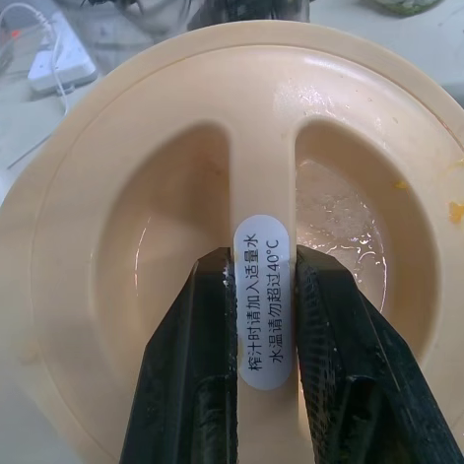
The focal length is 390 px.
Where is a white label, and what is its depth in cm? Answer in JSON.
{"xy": [262, 306], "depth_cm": 8.7}
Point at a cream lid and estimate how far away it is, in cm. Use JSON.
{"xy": [156, 189], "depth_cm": 10.8}
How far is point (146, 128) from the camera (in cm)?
10.0
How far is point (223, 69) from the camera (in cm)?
10.2
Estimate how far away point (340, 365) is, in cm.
6.2
